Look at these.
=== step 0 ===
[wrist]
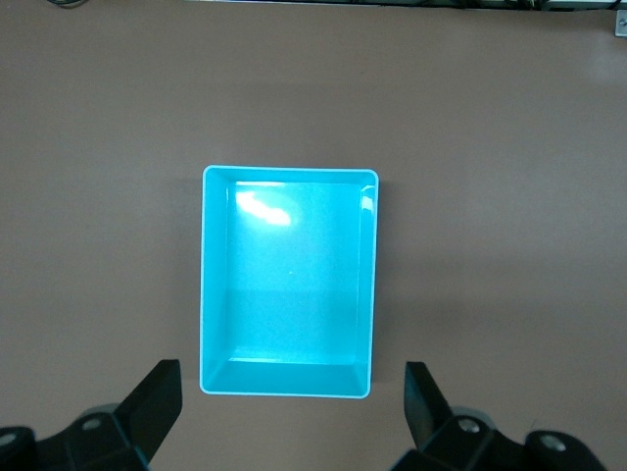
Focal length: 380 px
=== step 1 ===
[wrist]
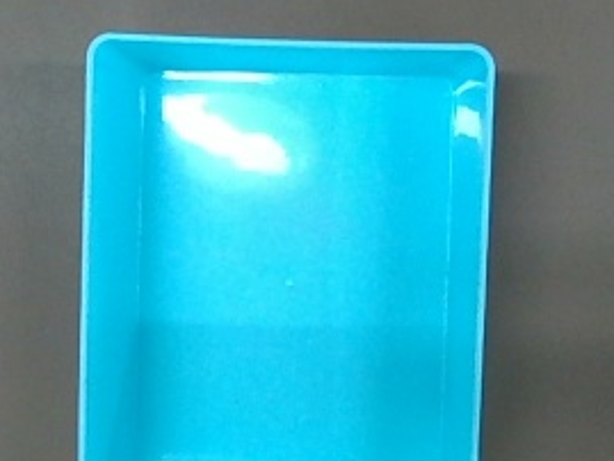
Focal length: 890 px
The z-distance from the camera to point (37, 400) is 64.7 cm.
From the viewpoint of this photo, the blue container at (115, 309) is 58.9 cm away.
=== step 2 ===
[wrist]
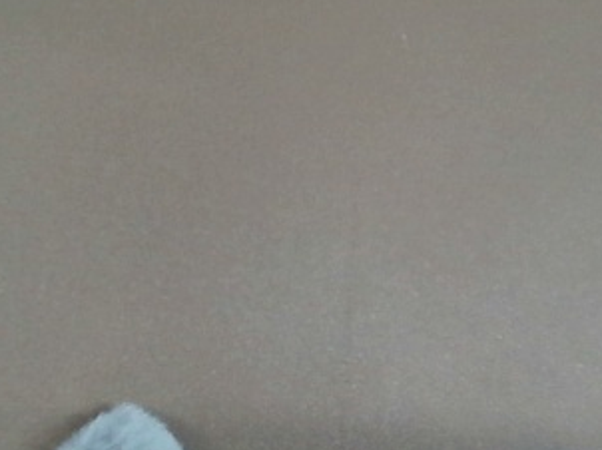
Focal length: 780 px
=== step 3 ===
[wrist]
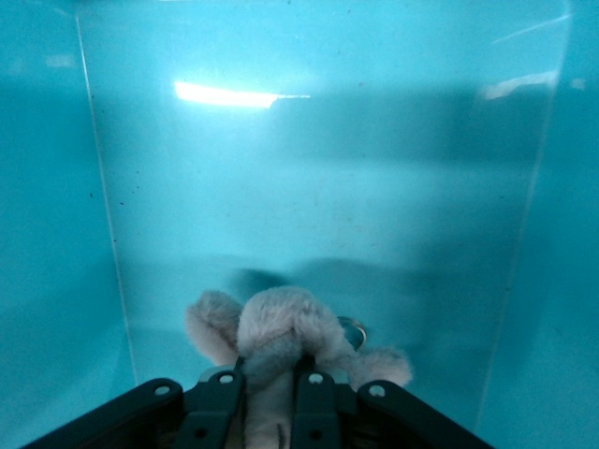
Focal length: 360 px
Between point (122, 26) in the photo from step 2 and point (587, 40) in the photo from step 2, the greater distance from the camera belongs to point (587, 40) in the photo from step 2.
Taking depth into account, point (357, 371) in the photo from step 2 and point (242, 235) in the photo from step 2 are 4.5 cm apart.
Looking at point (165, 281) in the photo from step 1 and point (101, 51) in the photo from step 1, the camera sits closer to point (101, 51) in the photo from step 1.
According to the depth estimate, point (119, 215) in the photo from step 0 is 62.4 cm from the camera.
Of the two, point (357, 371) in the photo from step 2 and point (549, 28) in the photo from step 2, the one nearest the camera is point (357, 371) in the photo from step 2.
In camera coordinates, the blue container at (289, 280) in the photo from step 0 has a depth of 62.9 cm.
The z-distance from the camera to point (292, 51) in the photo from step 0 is 61.4 cm.
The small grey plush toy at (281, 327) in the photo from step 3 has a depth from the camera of 14.6 cm.
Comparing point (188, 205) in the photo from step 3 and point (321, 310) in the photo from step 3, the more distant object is point (188, 205) in the photo from step 3.
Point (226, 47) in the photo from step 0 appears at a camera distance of 61.3 cm.
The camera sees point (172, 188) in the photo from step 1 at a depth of 63.0 cm.
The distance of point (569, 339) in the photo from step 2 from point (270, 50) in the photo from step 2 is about 11.4 cm.
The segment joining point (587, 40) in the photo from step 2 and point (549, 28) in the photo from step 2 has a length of 1.3 cm.
